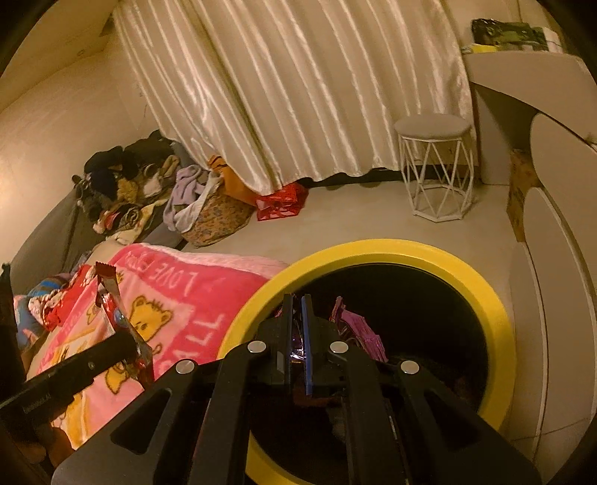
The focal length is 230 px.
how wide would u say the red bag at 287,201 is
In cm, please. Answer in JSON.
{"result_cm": 18.8}
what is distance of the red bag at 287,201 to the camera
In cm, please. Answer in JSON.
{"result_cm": 145.2}
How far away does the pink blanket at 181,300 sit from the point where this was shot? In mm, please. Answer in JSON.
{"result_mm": 345}
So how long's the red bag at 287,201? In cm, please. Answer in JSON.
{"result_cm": 34.2}
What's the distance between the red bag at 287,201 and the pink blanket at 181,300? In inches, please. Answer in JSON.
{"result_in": 46.3}
